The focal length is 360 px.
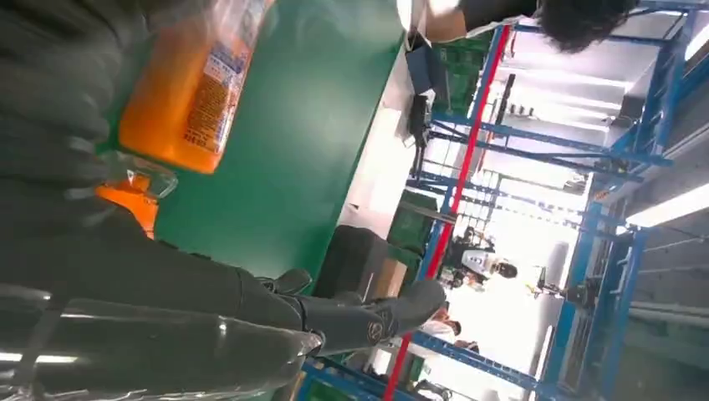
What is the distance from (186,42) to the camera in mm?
296

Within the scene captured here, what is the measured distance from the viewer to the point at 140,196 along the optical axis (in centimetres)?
30.4

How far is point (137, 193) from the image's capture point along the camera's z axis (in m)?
0.30

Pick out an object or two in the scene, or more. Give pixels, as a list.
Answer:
- bottle [189,93]

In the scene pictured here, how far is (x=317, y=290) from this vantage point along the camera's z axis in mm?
839

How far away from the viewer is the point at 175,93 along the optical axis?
292 millimetres

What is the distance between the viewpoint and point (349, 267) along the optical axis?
0.85 metres

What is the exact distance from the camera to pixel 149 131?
0.955 feet
